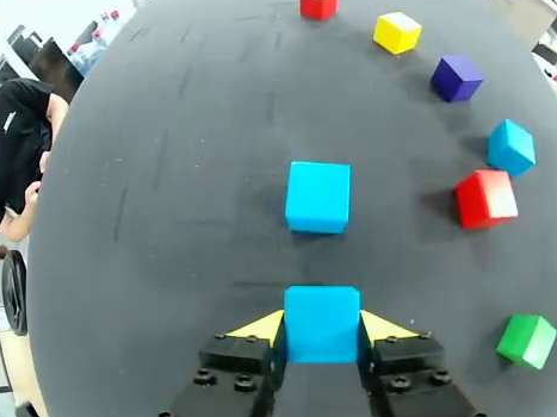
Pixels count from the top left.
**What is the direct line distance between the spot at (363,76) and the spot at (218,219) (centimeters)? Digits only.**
15.8

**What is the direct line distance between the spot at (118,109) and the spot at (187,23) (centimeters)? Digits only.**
14.7

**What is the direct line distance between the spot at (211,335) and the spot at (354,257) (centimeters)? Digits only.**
9.9

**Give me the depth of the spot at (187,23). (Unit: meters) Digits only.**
0.247

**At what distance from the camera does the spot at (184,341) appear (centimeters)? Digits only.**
13.6

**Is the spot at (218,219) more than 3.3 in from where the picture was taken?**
yes

